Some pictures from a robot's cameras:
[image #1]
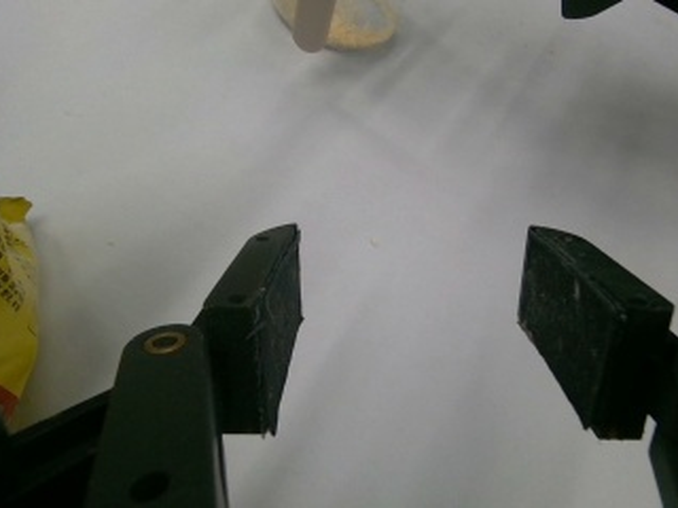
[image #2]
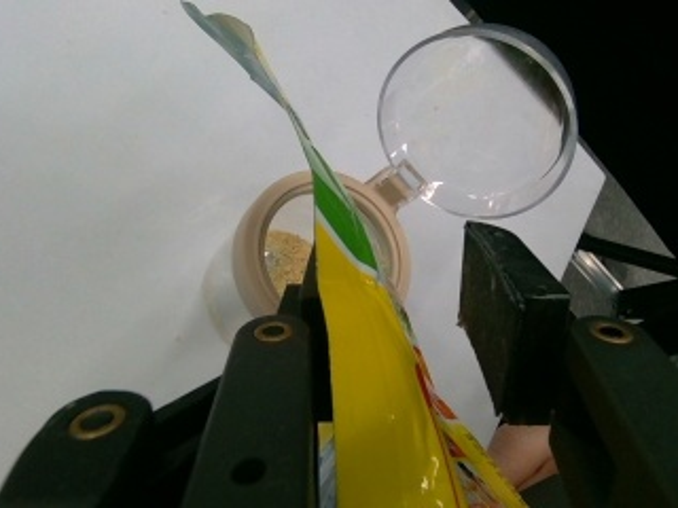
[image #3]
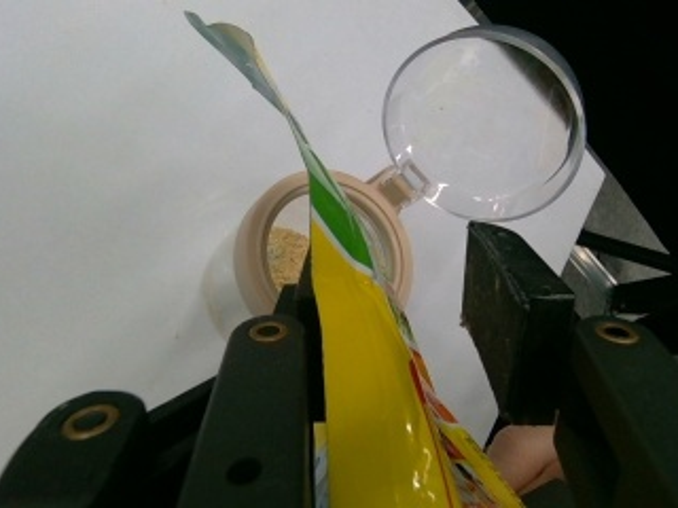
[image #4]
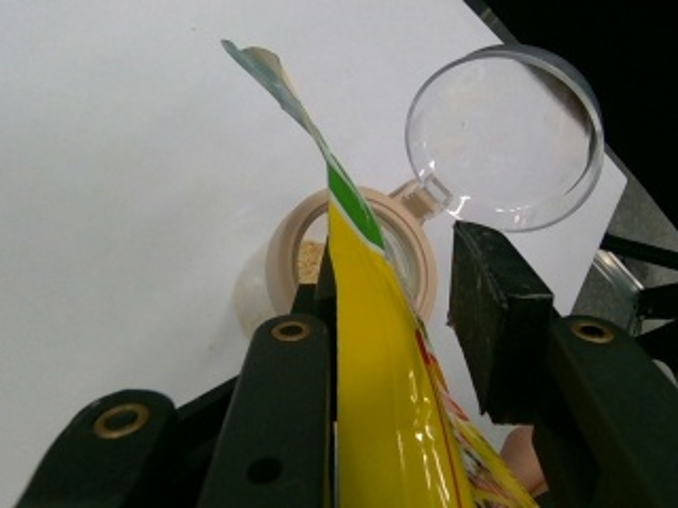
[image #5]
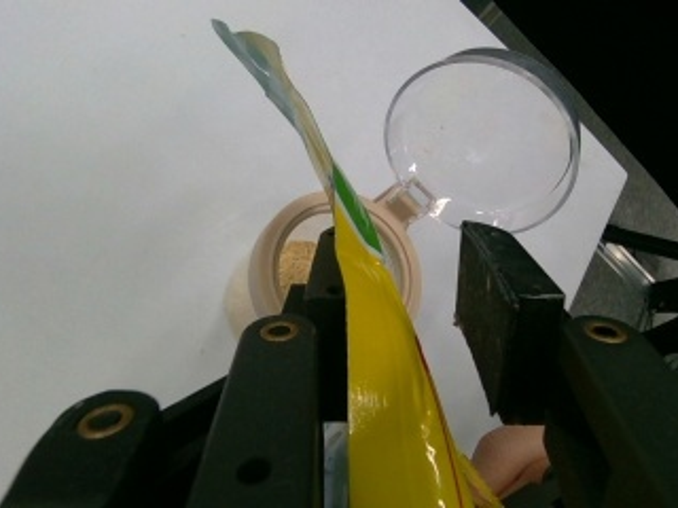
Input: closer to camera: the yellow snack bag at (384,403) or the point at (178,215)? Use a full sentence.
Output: Of the yellow snack bag at (384,403) and the point at (178,215), the lower depth value goes to the yellow snack bag at (384,403).
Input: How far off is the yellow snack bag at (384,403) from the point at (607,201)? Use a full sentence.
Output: Measured point to point, the point at (607,201) and the yellow snack bag at (384,403) are 42.7 centimeters apart.
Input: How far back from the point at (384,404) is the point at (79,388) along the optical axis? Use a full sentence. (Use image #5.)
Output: Relative to the camera, the point at (79,388) is deeper than the point at (384,404) by 16.9 centimeters.
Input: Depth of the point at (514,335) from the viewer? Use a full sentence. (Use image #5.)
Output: The photo places the point at (514,335) at a depth of 7.8 centimeters.
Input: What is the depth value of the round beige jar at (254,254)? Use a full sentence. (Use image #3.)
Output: Relative to the camera, the round beige jar at (254,254) sits at a depth of 18.4 centimeters.
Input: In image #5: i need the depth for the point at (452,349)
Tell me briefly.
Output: The depth of the point at (452,349) is 32.2 centimeters.
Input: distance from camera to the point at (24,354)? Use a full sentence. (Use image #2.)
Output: The range from the camera to the point at (24,354) is 22.3 centimeters.
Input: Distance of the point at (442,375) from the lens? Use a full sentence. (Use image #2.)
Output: The z-distance from the camera to the point at (442,375) is 31.4 centimeters.
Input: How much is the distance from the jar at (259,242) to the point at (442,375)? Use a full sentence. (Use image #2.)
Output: A straight line from the jar at (259,242) to the point at (442,375) would be 18.5 centimeters long.
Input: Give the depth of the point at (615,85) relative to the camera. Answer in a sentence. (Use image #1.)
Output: The distance between the camera and the point at (615,85) comes out to 31.4 centimeters.
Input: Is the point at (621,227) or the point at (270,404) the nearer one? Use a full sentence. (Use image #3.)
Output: Between the point at (621,227) and the point at (270,404), the lens is nearest to the point at (270,404).
